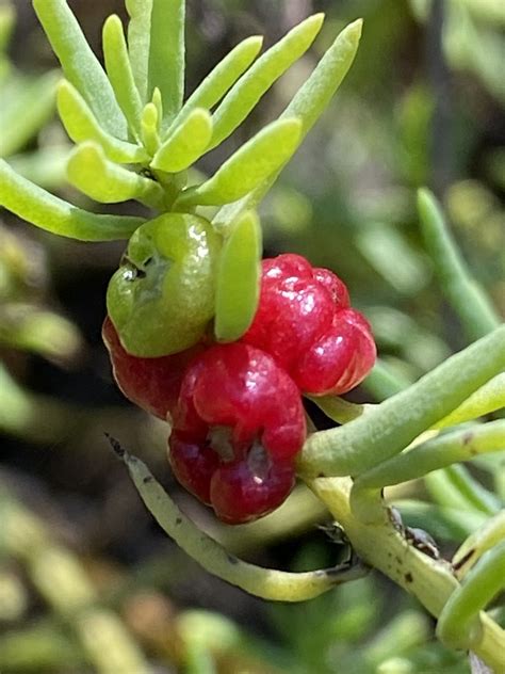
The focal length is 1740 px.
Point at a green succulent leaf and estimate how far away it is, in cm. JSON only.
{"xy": [305, 109], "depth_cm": 8.0}
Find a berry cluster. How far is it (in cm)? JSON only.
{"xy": [253, 388], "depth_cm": 7.9}
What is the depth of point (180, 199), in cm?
8.3
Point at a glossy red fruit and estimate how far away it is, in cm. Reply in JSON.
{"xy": [238, 432], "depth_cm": 8.0}
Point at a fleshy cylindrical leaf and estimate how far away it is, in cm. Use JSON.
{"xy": [263, 77], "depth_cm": 7.9}
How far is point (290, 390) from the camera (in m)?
0.080
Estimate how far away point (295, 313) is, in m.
0.080
